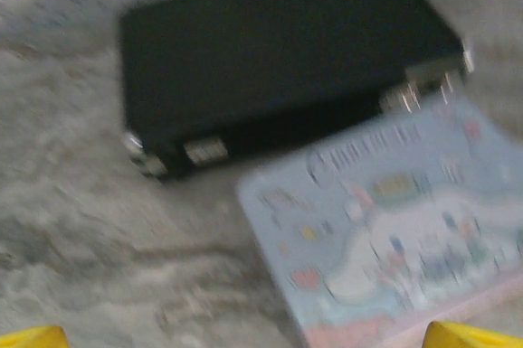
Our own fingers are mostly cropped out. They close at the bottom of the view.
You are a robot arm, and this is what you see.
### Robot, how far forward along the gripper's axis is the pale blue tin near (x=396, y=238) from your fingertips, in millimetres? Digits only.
112

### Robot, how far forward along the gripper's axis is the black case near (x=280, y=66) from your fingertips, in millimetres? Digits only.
258

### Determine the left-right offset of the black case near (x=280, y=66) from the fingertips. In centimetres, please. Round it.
right: 3

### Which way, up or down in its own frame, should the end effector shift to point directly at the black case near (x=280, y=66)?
up

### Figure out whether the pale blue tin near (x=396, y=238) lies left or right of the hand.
right

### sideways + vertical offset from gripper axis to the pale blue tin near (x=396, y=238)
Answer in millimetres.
right: 90, then down: 32

